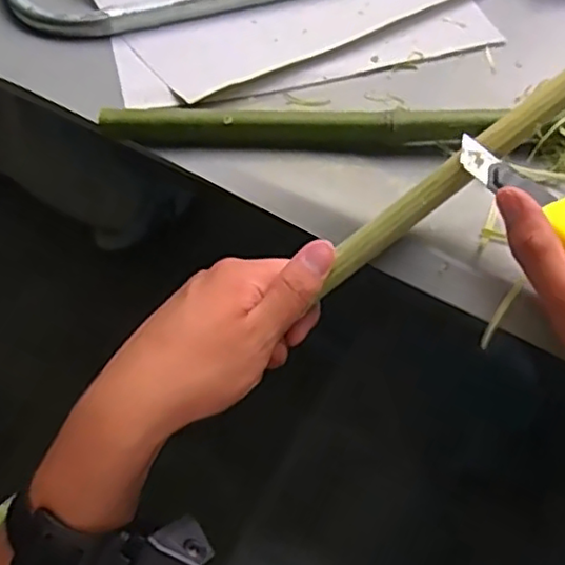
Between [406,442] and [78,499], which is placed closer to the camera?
[78,499]

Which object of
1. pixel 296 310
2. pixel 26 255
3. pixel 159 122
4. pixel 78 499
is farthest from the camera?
pixel 26 255

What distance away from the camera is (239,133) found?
43.0 centimetres

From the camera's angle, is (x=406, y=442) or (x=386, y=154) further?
(x=406, y=442)

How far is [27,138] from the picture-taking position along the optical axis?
3.561ft

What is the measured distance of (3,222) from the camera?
1132 millimetres

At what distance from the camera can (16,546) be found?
33.4 cm

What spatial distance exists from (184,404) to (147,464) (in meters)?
0.036

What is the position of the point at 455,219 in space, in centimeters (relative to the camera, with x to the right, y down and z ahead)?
(10.0, -3.7, 39.7)

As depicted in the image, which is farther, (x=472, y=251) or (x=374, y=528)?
(x=374, y=528)

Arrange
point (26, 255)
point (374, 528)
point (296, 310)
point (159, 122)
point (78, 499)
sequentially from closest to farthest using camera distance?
point (78, 499)
point (296, 310)
point (159, 122)
point (374, 528)
point (26, 255)

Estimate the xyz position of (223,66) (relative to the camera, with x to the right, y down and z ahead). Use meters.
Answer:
(-0.042, -0.153, 0.488)

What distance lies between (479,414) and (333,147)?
0.266 metres

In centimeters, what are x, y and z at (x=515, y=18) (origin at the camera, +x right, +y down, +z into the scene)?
(17.5, -19.9, 51.3)

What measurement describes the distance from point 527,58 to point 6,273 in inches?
37.46

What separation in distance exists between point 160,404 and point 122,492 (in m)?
0.048

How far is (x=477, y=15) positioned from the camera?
1.687 ft

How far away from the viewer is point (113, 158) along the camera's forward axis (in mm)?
1225

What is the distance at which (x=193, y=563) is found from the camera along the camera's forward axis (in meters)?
0.334

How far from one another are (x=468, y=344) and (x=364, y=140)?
222mm

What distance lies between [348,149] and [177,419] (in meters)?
0.204

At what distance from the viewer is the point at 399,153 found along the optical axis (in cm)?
43.5

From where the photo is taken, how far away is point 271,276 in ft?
1.246
